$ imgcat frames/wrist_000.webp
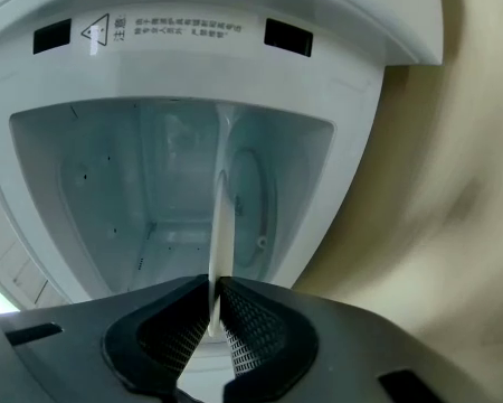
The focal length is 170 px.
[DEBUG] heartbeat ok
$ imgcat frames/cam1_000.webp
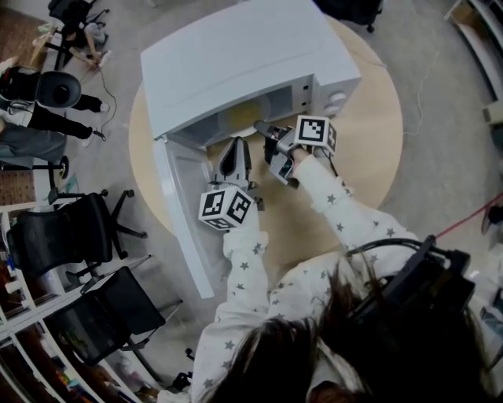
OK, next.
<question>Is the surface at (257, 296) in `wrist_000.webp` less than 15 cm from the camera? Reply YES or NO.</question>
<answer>YES</answer>
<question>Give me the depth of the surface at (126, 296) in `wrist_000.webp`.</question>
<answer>5.9 cm</answer>
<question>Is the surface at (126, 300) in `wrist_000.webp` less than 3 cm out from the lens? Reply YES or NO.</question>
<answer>NO</answer>
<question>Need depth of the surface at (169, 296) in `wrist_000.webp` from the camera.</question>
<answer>6.9 cm</answer>
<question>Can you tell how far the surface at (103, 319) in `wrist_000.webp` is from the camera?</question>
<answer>3.9 cm</answer>
